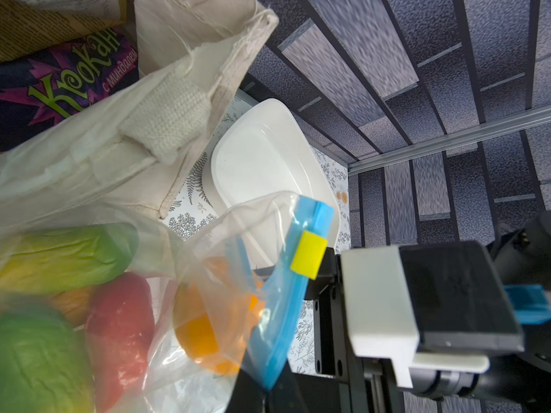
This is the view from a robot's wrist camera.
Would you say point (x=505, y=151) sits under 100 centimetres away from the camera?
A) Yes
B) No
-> A
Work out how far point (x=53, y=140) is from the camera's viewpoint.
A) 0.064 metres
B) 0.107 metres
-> B
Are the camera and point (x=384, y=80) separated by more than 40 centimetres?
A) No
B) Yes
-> B
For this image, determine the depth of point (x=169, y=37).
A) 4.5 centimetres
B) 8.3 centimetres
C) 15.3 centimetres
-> C
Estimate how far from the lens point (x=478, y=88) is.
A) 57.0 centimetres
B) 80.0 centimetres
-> A
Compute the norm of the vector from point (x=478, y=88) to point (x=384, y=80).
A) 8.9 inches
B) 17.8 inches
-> A
